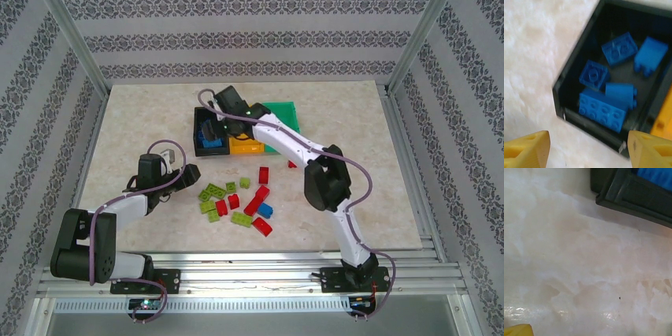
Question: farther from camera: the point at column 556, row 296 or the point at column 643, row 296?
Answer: point at column 643, row 296

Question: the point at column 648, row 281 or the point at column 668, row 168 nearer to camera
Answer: point at column 668, row 168

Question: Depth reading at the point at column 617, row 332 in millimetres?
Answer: 154

